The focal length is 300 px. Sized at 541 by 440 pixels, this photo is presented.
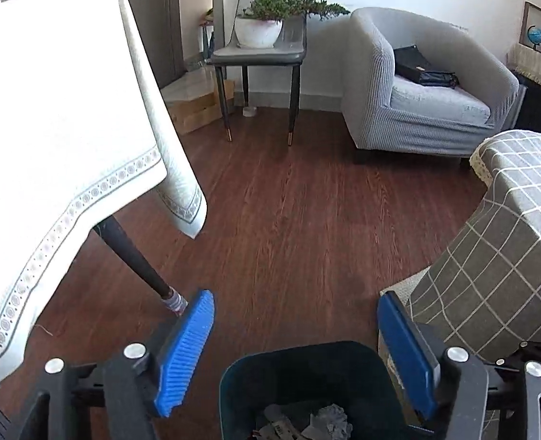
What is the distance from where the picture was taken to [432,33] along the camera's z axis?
110.1 centimetres

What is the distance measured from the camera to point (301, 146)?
4.355 feet

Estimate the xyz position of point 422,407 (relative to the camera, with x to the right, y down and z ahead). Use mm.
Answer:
(44, 56, 65)

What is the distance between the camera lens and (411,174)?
115.3 centimetres

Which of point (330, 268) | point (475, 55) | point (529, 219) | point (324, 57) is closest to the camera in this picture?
point (529, 219)

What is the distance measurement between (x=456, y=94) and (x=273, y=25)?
846 millimetres

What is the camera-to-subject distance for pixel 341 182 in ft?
3.66

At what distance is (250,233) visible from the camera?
92.7 cm

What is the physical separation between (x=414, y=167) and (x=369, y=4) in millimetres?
912

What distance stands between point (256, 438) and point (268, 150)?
112.6cm

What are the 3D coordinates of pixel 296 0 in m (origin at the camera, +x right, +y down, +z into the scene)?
(0.099, -1.013, 1.083)

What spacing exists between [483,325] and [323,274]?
1.990 feet

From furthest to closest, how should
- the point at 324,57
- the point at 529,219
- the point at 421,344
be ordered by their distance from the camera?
the point at 324,57
the point at 529,219
the point at 421,344

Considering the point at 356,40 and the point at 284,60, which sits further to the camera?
the point at 284,60

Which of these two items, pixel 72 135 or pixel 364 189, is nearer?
pixel 72 135

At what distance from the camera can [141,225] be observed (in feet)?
3.19

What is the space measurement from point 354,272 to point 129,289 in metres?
0.65

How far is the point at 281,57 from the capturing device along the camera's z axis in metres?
1.08

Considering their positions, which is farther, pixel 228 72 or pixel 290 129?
pixel 228 72

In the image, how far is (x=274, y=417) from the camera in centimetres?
50.7

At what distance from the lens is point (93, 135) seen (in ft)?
0.92

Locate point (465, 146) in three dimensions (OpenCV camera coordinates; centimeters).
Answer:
(82.0, -31.3, 102.0)

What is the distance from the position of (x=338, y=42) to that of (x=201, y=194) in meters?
1.32
